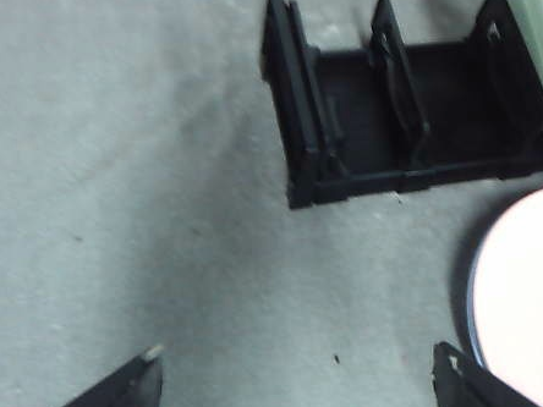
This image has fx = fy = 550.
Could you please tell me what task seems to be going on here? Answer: The gripper may be about to put the round, plate-like object into the black rack.
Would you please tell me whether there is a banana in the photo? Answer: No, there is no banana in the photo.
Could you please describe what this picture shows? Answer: A black rack with upright dividers and a pale pink, round plate-like object with a dark rim sit on a grey surface, with dark gripper fingers visible at the bottom corners.
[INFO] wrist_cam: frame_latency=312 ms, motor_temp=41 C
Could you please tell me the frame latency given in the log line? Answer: 312 ms
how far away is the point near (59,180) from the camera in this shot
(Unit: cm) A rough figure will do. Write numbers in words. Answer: thirty-eight centimetres
